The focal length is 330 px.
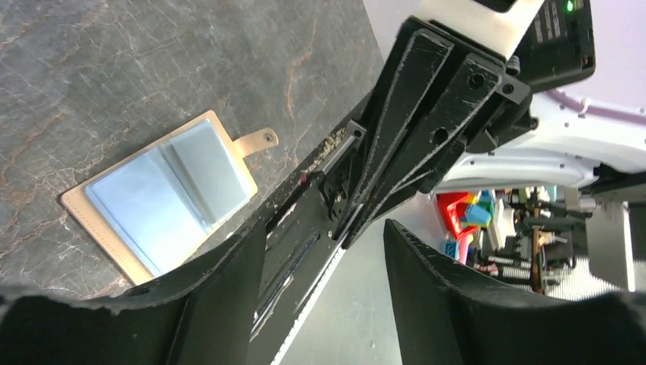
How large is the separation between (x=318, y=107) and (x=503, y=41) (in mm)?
345

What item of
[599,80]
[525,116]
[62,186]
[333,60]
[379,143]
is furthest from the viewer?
[599,80]

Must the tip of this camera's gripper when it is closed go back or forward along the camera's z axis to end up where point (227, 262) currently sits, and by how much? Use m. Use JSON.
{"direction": "back", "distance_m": 0.058}

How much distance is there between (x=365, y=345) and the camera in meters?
0.546

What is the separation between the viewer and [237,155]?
362 millimetres

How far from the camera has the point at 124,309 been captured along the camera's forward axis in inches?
1.74

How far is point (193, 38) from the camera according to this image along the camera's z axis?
33.6 cm

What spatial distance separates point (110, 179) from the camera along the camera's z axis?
25.9cm

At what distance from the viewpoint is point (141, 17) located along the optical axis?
0.294 m

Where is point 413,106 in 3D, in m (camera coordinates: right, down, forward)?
(0.047, -0.043, 0.182)

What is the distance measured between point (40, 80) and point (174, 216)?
0.458ft

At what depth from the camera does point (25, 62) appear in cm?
22.8

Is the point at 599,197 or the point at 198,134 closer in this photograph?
the point at 198,134

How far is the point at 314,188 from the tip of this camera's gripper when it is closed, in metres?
0.323

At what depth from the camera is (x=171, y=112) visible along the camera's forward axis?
0.311 meters

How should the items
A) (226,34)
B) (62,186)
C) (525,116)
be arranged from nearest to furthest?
(62,186), (525,116), (226,34)

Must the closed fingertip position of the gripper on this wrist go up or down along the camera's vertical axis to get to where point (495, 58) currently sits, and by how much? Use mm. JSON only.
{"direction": "up", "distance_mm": 85}

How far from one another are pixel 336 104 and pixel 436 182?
0.336m

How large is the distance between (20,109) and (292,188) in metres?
0.281

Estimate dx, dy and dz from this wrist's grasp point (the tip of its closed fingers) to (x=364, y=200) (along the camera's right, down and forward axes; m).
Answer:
(0.022, -0.009, 0.038)

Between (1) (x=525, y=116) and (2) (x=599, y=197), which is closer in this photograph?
(1) (x=525, y=116)

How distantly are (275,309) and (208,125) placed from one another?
225mm

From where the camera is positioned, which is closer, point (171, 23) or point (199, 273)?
point (199, 273)

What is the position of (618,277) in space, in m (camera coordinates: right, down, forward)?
(0.768, 0.247, 0.867)

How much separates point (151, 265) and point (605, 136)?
443 mm

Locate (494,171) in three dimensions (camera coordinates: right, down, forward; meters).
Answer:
(0.219, -0.017, 0.435)

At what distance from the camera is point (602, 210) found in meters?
0.897
